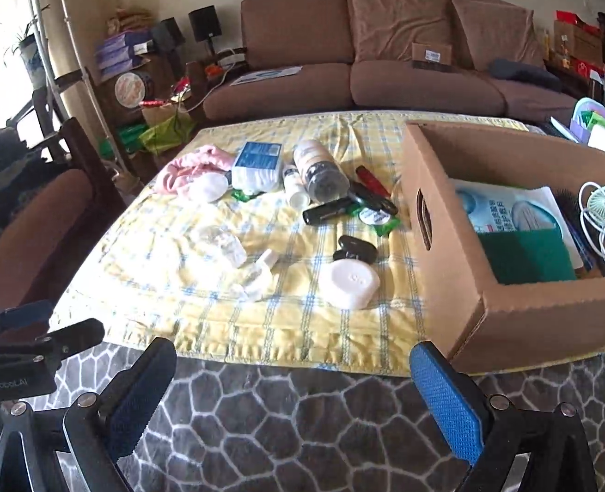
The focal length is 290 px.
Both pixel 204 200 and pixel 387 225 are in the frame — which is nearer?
pixel 387 225

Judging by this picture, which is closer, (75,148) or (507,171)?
(507,171)

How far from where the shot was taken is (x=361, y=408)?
0.16 m

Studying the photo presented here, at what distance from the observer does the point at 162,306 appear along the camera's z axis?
240 mm

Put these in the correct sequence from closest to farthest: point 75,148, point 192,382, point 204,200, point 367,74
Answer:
1. point 192,382
2. point 204,200
3. point 75,148
4. point 367,74

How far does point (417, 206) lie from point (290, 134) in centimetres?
33.2

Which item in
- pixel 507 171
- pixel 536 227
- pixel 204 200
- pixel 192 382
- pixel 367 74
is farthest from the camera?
pixel 367 74

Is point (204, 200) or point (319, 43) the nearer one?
point (204, 200)

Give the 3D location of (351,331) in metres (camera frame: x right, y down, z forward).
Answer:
(0.036, 0.062, 0.197)

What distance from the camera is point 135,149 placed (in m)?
1.30

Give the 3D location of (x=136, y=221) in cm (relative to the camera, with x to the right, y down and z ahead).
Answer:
(-24.3, -3.8, 36.6)

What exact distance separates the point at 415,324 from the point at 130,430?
18.9cm

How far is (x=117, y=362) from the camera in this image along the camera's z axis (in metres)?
0.20

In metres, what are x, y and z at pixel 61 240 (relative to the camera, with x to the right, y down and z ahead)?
(-0.692, -0.024, 0.605)

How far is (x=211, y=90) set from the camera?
3.435ft

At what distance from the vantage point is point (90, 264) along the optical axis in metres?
0.31

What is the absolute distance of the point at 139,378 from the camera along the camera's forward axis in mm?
74

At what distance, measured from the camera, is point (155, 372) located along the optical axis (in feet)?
0.28

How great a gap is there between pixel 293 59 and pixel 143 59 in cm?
91.2

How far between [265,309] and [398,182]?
0.749 ft

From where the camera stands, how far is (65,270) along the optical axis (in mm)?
616

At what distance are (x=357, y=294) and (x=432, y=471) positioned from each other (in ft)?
0.45

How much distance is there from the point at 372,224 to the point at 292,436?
203mm
